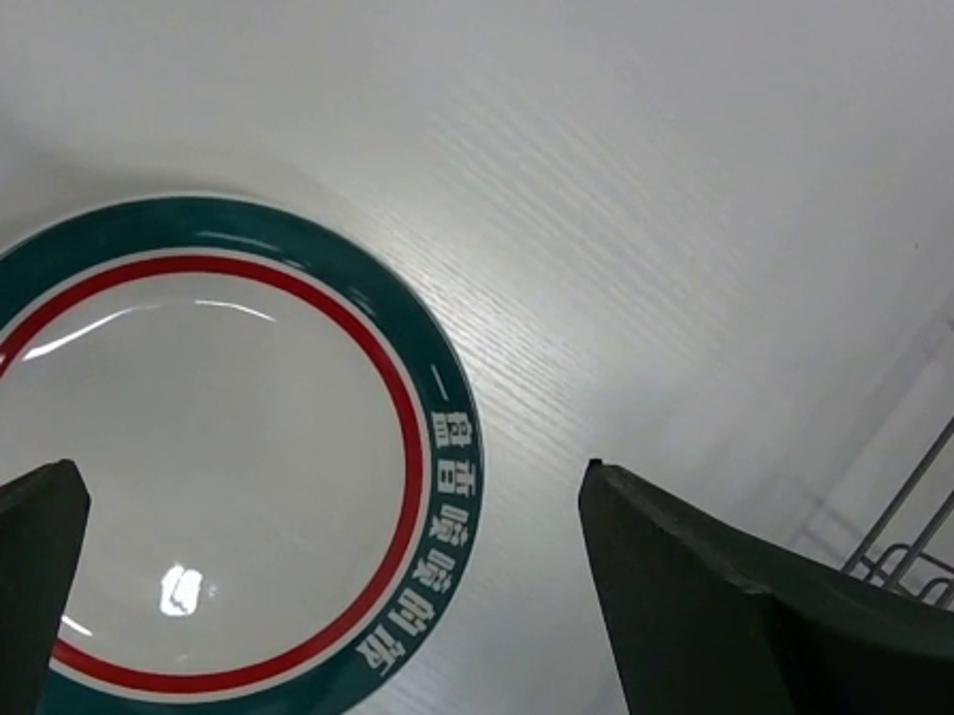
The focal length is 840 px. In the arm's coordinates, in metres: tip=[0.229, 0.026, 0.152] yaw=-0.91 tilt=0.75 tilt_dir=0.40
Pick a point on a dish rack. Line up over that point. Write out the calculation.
Dish rack: pixel (905, 566)
Spot straight below the gripper: (245, 367)
Error right in the picture ≈ 0.286 m
Error up in the picture ≈ -0.101 m
Picture right, in the arm's axes = (cos(yaw), sin(yaw)) = (cos(-0.91), sin(-0.91)) = (0.614, -0.790)
Picture up, in the arm's axes = (-sin(yaw), cos(yaw)) = (0.790, 0.614)
Move = error right × picture right + error up × picture up = 0.286 × (0.614, -0.790) + (-0.101) × (0.790, 0.614) = (0.096, -0.288) m
Target = tip + move = (0.229, 0.026) + (0.096, -0.288) = (0.325, -0.262) m
Length of the move = √(0.096² + (-0.288)²) = 0.304 m
Lined up before moving (within 0.02 m)? 0.304 ≥ 0.02, so no
